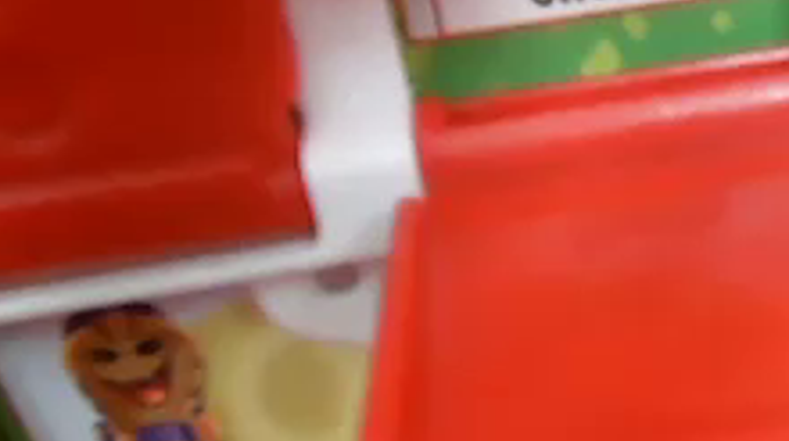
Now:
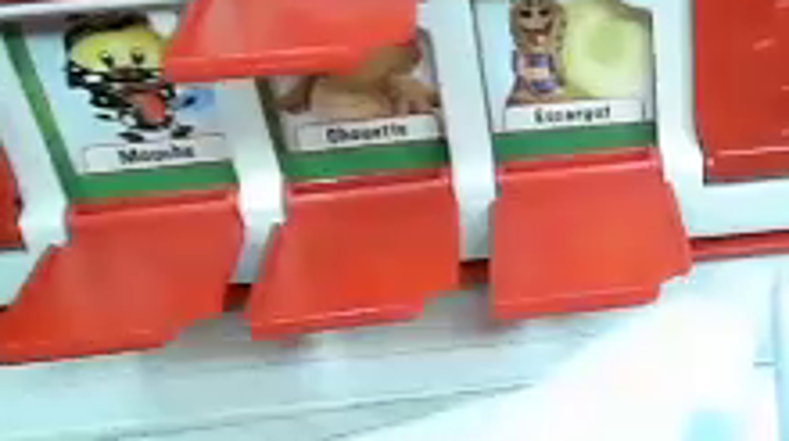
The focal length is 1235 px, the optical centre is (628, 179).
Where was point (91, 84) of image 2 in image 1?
out of view
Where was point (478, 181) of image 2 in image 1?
out of view
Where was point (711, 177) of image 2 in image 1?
out of view
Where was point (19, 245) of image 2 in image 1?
out of view
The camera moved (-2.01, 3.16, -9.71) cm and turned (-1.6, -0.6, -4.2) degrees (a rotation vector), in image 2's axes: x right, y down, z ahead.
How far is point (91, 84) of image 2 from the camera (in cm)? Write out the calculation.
In image 1: out of view, so can't triangulate
Depth by eye ≈ 17.9 cm
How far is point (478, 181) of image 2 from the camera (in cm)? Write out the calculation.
In image 1: out of view, so can't triangulate
Depth by eye ≈ 18.9 cm
